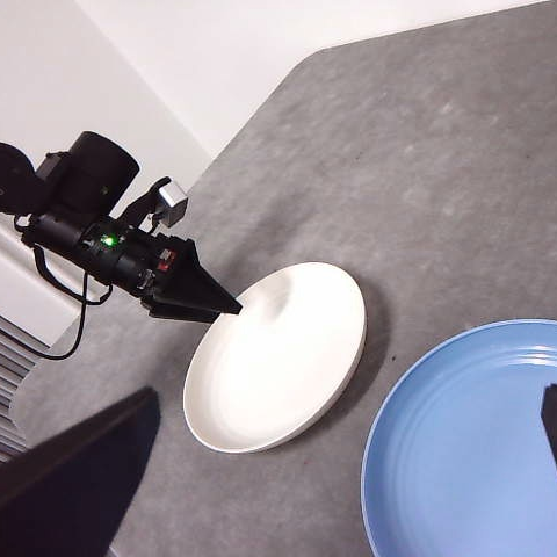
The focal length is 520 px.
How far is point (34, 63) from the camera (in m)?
1.184
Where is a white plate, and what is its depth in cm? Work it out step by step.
Position in the image: (273, 364)
Edge pixels: (200, 440), (352, 280)
Apparent size = √((352 − 200)² + (440 − 280)²) = 221 px
True size ≈ 19.2 cm
Depth = focal length × true size ÷ apparent size = 520 × 19.2 ÷ 221 = 45.2 cm
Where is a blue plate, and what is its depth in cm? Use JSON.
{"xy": [461, 480], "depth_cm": 34.0}
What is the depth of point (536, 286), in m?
0.410
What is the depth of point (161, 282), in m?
0.450
